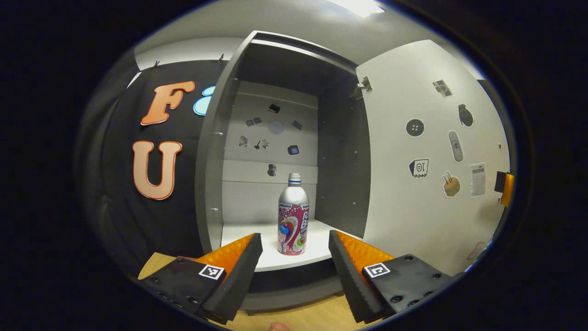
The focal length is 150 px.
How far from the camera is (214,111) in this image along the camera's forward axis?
0.18 m

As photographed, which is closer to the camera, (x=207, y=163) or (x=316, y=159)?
(x=207, y=163)

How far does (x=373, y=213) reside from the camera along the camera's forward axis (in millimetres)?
311

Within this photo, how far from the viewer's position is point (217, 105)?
17.9cm

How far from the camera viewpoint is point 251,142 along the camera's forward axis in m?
0.50

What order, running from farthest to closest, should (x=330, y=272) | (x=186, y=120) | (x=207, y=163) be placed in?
(x=186, y=120) → (x=330, y=272) → (x=207, y=163)

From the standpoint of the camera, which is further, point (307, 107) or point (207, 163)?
point (307, 107)

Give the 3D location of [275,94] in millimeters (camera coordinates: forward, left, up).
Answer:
(540, 87, 344)

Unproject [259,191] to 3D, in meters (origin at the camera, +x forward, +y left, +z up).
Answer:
(0.494, 0.126, -0.089)

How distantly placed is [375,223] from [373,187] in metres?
0.10

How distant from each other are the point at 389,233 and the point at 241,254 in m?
0.31

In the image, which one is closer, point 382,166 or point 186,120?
point 382,166

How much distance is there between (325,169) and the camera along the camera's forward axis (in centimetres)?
54.0

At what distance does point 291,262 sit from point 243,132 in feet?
1.53

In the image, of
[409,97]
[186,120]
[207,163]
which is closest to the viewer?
[207,163]

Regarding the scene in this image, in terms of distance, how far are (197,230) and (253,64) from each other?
0.80 meters

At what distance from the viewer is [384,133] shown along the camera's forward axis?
0.30 m

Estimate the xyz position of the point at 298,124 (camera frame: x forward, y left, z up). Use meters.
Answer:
(0.575, -0.007, 0.200)

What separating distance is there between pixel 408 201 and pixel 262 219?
1.507ft

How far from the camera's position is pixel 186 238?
1.605 ft

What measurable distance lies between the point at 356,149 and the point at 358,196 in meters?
0.15

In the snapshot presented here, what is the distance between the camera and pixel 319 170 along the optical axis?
0.57 metres

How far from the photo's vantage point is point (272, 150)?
52.6cm
